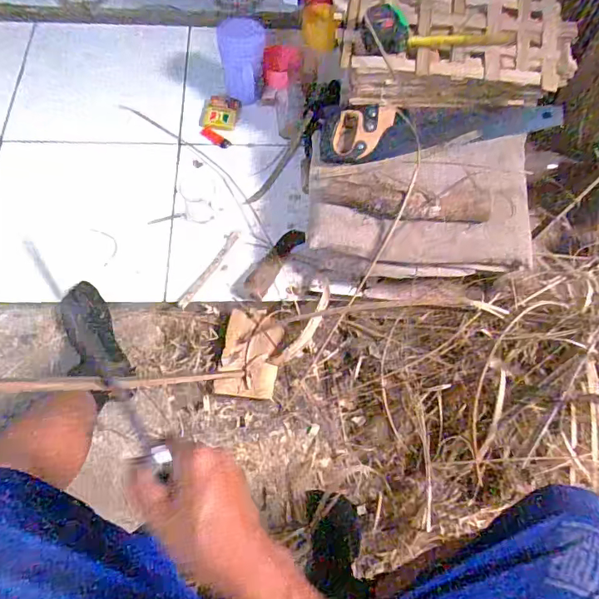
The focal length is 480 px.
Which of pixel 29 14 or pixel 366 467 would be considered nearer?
pixel 366 467

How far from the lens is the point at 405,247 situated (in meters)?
0.846

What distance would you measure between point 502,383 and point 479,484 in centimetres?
17.3

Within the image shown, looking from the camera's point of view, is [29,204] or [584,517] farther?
[29,204]

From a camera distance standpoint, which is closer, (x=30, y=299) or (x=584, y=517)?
(x=584, y=517)

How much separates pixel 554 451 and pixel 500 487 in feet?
0.340

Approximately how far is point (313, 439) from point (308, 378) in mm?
113

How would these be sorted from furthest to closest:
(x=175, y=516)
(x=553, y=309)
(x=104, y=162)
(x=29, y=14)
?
(x=29, y=14), (x=104, y=162), (x=553, y=309), (x=175, y=516)

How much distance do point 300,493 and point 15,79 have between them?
1122 mm

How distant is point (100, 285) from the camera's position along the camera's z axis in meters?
0.935

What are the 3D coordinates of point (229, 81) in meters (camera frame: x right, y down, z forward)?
(-0.163, -0.506, 1.106)

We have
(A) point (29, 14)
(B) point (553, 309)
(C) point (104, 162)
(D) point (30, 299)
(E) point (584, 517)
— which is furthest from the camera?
(A) point (29, 14)

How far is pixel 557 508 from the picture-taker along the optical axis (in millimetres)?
493

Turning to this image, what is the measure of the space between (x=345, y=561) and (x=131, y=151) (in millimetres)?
933

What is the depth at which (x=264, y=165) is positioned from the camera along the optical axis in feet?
3.466

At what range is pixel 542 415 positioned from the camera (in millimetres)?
788

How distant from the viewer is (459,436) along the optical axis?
81.5 centimetres

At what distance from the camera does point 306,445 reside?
2.914ft

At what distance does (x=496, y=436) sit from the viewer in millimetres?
806

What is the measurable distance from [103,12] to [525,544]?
1424 mm

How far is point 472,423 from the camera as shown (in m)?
0.816

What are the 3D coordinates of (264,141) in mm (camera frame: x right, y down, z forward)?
(-80, -360, 1083)

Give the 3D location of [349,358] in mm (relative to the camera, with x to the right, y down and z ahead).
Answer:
(95, 113, 920)
